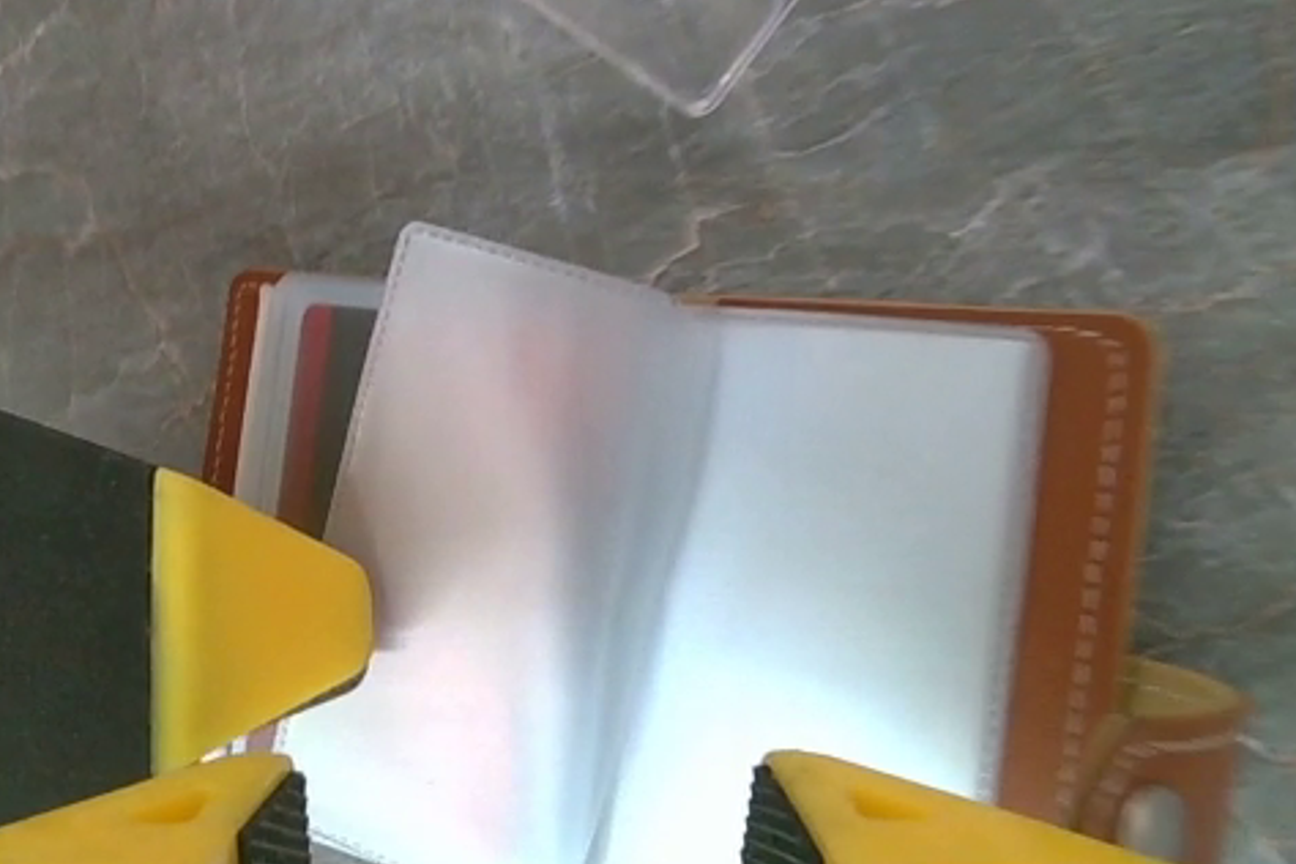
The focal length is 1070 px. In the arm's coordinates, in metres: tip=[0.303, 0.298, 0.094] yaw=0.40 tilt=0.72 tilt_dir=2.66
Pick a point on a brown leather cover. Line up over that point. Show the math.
Brown leather cover: at (1070, 545)
Spot straight below the gripper: (762, 674)
Gap right in the image ≈ 0.041 m
Gap up in the image ≈ 0.020 m
Image right, in the arm's axes = (cos(yaw), sin(yaw)) = (cos(0.40), sin(0.40)) = (0.921, 0.389)
Image up, in the arm's axes = (-sin(yaw), cos(yaw)) = (-0.389, 0.921)
Move = gap right × image right + gap up × image up = 0.041 × (0.921, 0.389) + 0.020 × (-0.389, 0.921) = (0.030, 0.034) m
New position = tip + move = (0.303, 0.298) + (0.030, 0.034) = (0.333, 0.332) m
Distance to move = √(0.030² + 0.034²) = 0.045 m
Lined up before the move (within 0.02 m)? 0.045 ≥ 0.02, so no
